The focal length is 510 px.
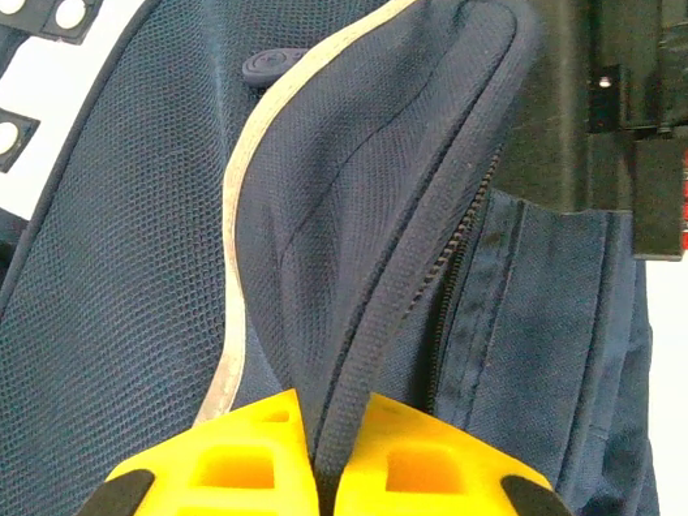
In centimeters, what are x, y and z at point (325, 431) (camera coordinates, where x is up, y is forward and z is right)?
(-2.3, 6.8, -0.3)

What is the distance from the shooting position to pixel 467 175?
0.252 ft

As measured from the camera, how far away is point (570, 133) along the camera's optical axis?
12.6cm

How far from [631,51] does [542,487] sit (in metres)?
0.10

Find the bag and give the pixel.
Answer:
(103, 314)

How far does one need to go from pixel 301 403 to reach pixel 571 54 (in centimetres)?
10.1

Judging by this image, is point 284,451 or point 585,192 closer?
point 284,451

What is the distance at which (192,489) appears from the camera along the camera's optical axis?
0.06 meters

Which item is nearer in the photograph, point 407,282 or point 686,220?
point 407,282

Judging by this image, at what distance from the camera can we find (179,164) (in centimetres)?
14.5

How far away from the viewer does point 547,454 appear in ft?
0.58

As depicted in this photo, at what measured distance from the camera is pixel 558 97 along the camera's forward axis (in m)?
0.12

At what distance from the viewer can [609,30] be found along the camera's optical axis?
0.393ft

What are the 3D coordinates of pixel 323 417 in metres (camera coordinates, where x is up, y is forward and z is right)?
(-0.022, 0.069, -0.003)

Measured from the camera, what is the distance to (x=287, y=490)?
0.06 metres

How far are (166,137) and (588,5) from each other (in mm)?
115

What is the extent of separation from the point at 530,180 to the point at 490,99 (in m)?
0.06
